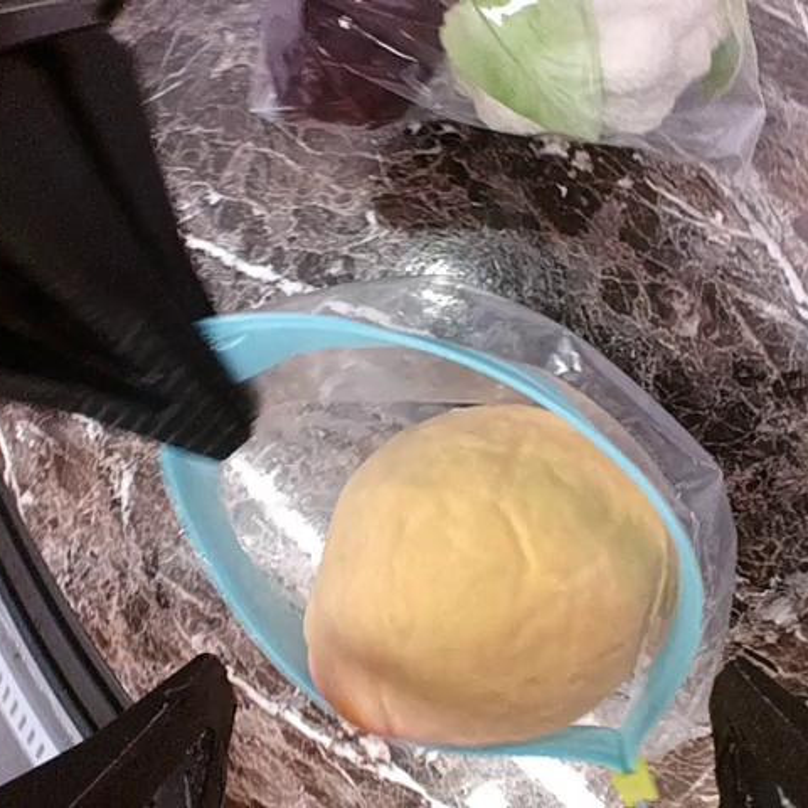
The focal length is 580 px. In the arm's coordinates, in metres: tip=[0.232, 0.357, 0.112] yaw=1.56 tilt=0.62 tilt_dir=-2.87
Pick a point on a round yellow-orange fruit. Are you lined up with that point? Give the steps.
Round yellow-orange fruit: pixel (487, 573)
Where the gripper would land if lowered vertically: (473, 698)
Gap right in the picture ~ 0.004 m
Gap up in the picture ~ 0.024 m
Picture right, in the arm's axes = (cos(yaw), sin(yaw)) = (cos(1.56), sin(1.56)) = (0.011, 1.000)
Picture up, in the arm's axes = (-sin(yaw), cos(yaw)) = (-1.000, 0.011)
Move = gap right * picture right + gap up * picture up = 0.004 * (0.011, 1.000) + 0.024 * (-1.000, 0.011) = (-0.024, 0.004) m
New position = tip + move = (0.232, 0.357) + (-0.024, 0.004) = (0.208, 0.361) m
Distance to move = sqrt((-0.024)**2 + 0.004**2) = 0.024 m
Lined up (within 0.02 m)? 0.024 >= 0.02, so no
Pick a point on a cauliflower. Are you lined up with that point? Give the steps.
Cauliflower: pixel (620, 49)
Where the gripper would land if lowered vertically: (473, 698)
Gap right in the picture ~ 0.038 m
Gap up in the picture ~ 0.159 m
Picture right, in the arm's axes = (cos(yaw), sin(yaw)) = (cos(1.56), sin(1.56)) = (0.011, 1.000)
Picture up, in the arm's axes = (-sin(yaw), cos(yaw)) = (-1.000, 0.011)
Move = gap right * picture right + gap up * picture up = 0.038 * (0.011, 1.000) + 0.159 * (-1.000, 0.011) = (-0.159, 0.040) m
New position = tip + move = (0.232, 0.357) + (-0.159, 0.040) = (0.073, 0.397) m
Distance to move = sqrt((-0.159)**2 + 0.040**2) = 0.164 m
Lined up (within 0.02 m)? 0.164 >= 0.02, so no
